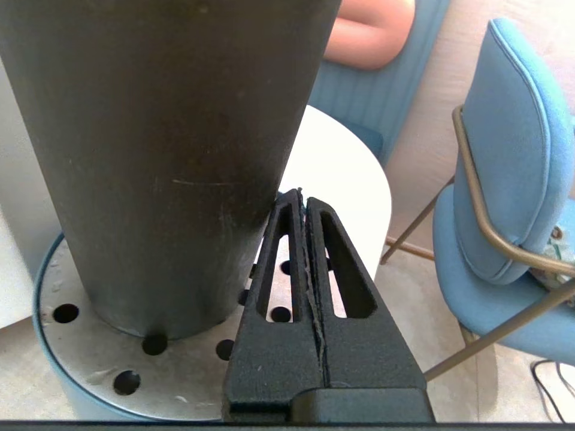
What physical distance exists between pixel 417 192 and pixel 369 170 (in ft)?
2.988

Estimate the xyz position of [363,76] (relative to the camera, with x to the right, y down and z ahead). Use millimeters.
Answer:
(198, -365, 1038)

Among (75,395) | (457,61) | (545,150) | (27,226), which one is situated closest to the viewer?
(75,395)

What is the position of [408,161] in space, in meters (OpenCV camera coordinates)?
(0.358, -0.159, 1.184)

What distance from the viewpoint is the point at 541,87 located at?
51.2 cm

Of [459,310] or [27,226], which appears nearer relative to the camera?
[27,226]

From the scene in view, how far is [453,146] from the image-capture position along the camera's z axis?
111.9 cm

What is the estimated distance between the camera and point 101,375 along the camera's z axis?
11.5cm

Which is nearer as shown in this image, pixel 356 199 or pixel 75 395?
pixel 75 395

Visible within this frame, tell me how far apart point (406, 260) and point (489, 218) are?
733 mm

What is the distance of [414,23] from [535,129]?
1.763 ft

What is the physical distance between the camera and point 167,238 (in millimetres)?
93

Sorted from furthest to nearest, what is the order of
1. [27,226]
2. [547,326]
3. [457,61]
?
1. [457,61]
2. [547,326]
3. [27,226]

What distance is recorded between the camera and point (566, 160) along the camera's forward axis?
0.488 metres

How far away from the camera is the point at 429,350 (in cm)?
107.7

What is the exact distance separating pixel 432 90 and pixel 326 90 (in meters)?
0.276

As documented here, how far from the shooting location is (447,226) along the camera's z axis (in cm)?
87.7

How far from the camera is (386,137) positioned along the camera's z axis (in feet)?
3.691

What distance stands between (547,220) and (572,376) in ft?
2.704

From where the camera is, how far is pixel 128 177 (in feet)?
0.260

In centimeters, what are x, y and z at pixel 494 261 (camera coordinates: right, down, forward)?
(32.2, 7.3, 62.5)

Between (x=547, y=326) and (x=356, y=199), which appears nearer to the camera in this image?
(x=356, y=199)

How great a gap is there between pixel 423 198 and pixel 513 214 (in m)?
0.689
